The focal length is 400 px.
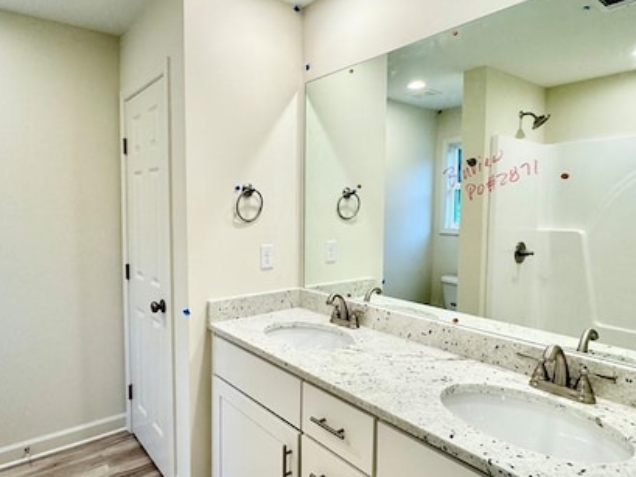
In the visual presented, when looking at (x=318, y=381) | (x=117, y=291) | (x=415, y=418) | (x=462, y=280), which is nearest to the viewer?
(x=415, y=418)

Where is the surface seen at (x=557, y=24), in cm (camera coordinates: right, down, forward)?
(72, -67, 142)

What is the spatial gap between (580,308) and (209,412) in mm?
1544

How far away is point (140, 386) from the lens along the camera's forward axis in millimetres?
2256

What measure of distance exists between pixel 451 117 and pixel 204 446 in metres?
1.82

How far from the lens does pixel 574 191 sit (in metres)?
1.42

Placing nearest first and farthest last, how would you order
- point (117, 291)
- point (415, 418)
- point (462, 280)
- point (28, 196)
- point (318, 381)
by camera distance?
point (415, 418), point (318, 381), point (462, 280), point (28, 196), point (117, 291)

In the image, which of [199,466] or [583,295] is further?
[199,466]

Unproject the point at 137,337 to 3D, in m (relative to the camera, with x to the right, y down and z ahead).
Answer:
(-1.10, 0.60, 2.27)

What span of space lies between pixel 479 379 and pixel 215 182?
1282mm

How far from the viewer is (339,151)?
83.6 inches

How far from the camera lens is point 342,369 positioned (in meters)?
1.35

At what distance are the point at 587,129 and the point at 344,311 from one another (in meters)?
1.08

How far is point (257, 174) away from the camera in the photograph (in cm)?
197

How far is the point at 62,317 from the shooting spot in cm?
217

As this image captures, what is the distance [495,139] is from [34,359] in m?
2.52

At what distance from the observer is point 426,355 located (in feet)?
5.08

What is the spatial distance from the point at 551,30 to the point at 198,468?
221 centimetres

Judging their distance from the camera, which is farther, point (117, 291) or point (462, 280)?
point (117, 291)

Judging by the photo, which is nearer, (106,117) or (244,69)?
(244,69)

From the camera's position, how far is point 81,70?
220 cm

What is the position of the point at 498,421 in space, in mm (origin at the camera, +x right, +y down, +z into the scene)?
(524, 554, 1294)

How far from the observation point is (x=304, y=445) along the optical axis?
137 centimetres
